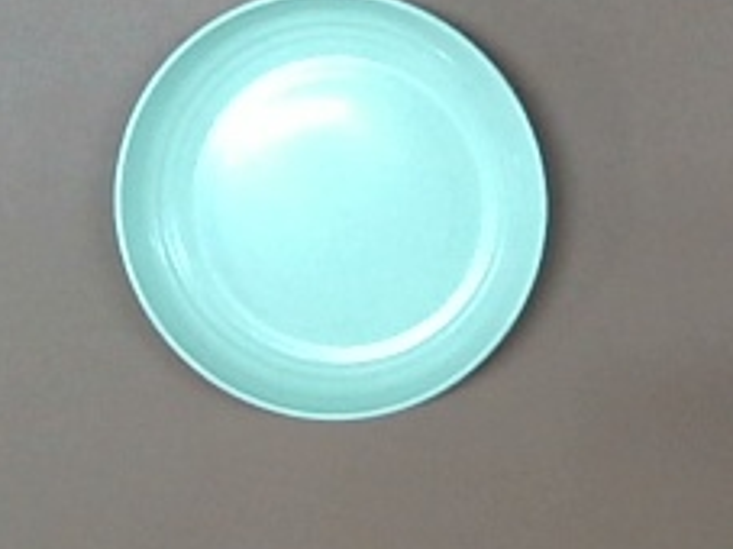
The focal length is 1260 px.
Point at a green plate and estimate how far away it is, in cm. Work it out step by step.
Location: (327, 172)
Opposite edges: (117, 203), (547, 203)
Size in the image = 547 - 117 = 430 px
Actual size ≈ 19.9 cm
Distance from the camera = focal length × actual size / size in the image = 1260 × 19.9 / 430 = 58.3 cm
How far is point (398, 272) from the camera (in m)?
0.599
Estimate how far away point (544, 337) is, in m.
0.607
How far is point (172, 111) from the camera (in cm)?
57.9
